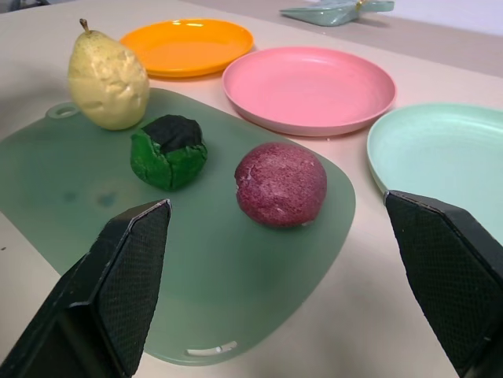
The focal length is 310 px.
Prompt: In this wrist photo, which way must the pale yellow fruit @ column 107, row 76 be shifted sideways to sit at the horizontal centre?
1) right
2) left
Response: 1

Prompt: Is the dark red fruit @ column 280, row 177 less than 14 centimeters wide from edge to edge?
1) No
2) Yes
Response: 2

Prompt: Vertically in the frame, which direction is the pale yellow fruit @ column 107, row 76 from the dark red fruit @ column 280, row 177: down or up?
1) down
2) up
Response: 2

